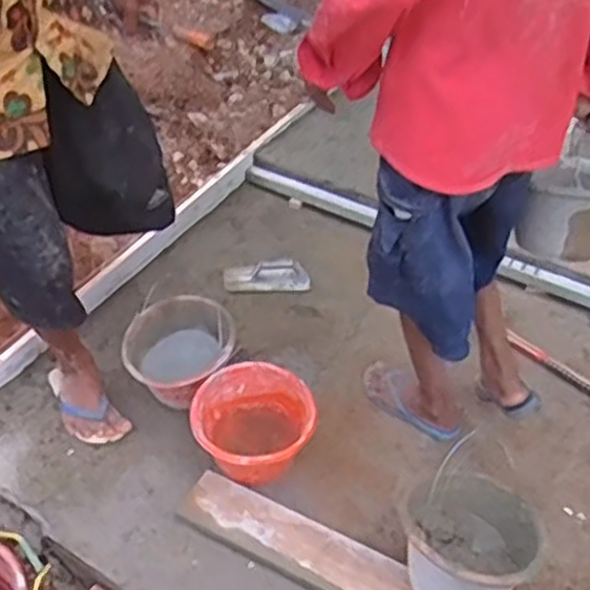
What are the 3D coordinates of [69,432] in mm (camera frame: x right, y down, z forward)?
(-492, 299, 1685)

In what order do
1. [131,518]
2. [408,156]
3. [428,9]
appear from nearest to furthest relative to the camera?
[428,9]
[408,156]
[131,518]

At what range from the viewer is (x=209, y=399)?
161.1 cm

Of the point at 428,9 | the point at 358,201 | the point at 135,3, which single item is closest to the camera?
the point at 428,9

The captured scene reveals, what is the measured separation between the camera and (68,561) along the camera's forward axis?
1558 mm

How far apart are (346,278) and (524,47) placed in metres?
1.077

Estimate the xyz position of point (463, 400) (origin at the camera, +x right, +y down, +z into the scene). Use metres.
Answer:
(0.380, 0.237, 1.733)

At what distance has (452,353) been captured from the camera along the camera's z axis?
4.420 feet

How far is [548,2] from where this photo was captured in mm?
982

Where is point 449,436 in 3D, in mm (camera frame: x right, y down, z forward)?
(338, 307, 1679)

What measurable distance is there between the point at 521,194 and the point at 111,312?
3.641 feet

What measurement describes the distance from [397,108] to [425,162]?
89mm

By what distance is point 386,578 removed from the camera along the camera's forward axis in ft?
4.717

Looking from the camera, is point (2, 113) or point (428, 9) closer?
point (428, 9)

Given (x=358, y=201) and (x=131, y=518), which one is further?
(x=358, y=201)

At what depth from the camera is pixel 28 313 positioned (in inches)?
57.58

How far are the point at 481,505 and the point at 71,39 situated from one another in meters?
1.103

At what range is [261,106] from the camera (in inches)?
112.08

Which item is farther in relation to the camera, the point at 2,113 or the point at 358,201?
the point at 358,201

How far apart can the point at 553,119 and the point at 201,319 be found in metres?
0.937

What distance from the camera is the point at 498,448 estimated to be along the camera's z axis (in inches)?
63.44

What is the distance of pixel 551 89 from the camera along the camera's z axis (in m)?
1.109

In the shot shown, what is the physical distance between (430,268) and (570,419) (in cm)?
69.0
